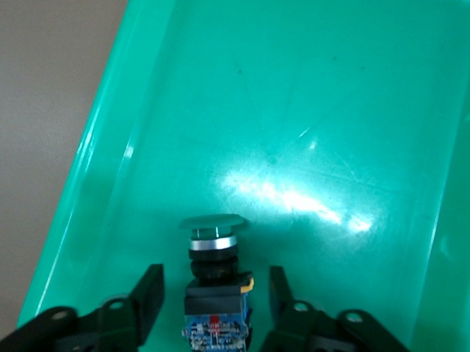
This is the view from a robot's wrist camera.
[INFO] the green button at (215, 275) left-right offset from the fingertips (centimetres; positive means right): -0.1
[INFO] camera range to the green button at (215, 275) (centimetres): 15.9
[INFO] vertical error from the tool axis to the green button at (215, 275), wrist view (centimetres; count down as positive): -0.5
